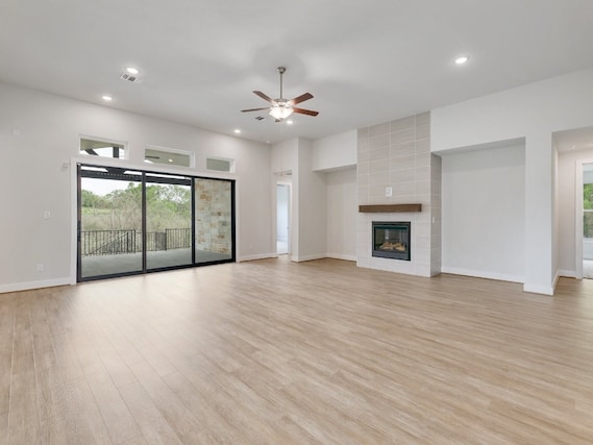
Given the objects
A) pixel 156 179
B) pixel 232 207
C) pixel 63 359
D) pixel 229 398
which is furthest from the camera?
pixel 232 207

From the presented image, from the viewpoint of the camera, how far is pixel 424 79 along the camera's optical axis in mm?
4352

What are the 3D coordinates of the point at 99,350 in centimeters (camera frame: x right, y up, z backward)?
(-182, -119, -269)

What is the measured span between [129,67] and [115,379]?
161 inches

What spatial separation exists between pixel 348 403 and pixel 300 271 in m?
4.52

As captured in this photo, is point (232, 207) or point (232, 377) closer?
point (232, 377)

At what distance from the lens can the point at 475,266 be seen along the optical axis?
18.5 feet

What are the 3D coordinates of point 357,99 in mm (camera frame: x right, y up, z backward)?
(1145, 2271, -5150)

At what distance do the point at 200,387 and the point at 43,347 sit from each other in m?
1.85

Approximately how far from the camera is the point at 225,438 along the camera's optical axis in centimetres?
158

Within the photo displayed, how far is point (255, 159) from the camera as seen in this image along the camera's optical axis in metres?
8.11

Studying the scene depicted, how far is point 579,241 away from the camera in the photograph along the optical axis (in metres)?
5.21

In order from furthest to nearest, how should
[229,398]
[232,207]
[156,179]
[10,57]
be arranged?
1. [232,207]
2. [156,179]
3. [10,57]
4. [229,398]

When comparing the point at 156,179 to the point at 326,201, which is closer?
the point at 156,179

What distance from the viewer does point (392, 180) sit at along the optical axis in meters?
6.26

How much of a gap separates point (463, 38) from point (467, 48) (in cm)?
27

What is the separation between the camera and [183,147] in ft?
22.1

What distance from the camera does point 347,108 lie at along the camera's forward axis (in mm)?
5616

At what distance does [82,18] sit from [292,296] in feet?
13.9

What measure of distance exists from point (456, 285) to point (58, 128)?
25.2 feet

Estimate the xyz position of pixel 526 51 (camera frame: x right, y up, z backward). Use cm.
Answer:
(301, 223, -354)

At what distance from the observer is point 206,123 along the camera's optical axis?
661 centimetres

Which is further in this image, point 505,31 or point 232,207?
point 232,207
